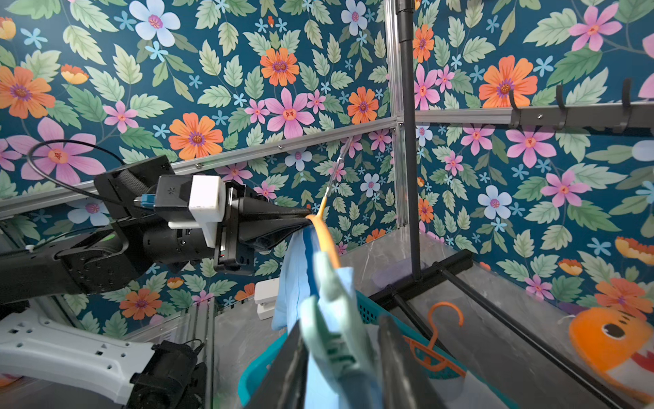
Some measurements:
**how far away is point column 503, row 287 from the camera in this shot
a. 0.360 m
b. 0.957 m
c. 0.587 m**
c.

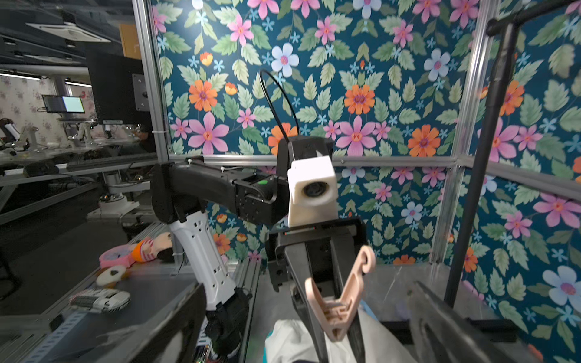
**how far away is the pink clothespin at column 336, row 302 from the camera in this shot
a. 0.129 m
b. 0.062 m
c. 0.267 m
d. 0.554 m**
a.

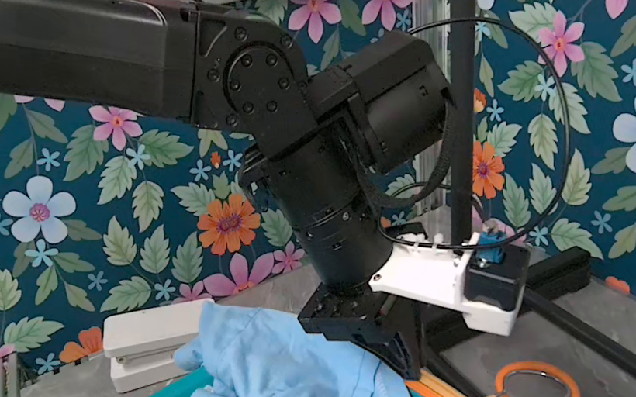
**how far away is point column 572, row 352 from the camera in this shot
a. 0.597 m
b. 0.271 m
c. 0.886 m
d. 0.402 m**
a.

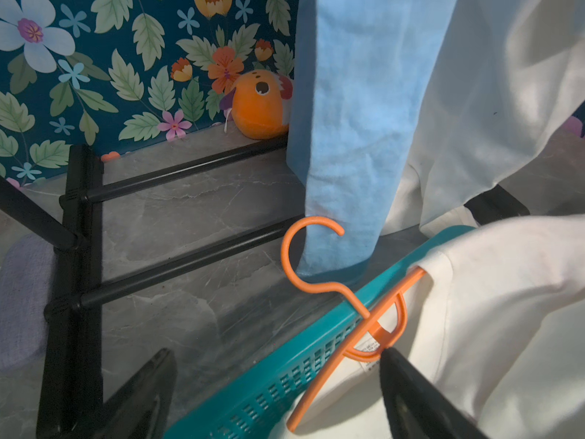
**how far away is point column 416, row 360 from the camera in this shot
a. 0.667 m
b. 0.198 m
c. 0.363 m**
b.

